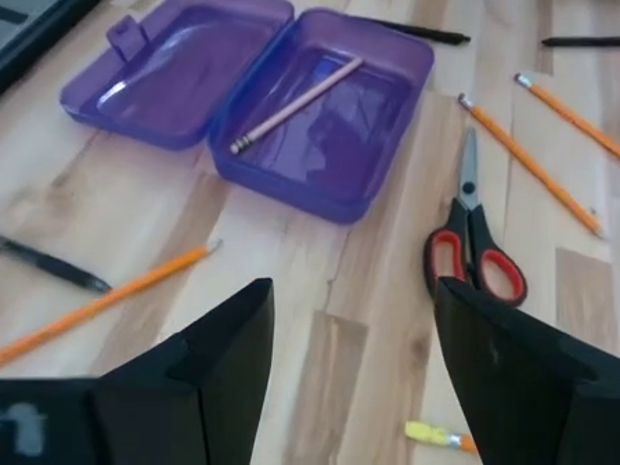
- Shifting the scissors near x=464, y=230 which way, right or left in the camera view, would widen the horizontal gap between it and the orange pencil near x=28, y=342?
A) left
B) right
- B
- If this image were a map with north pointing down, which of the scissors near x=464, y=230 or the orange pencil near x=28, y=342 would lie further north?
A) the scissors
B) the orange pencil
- B
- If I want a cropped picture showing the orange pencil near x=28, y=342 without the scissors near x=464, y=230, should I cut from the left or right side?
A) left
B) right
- B
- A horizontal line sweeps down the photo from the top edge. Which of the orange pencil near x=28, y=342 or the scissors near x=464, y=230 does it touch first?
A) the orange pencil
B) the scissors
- B
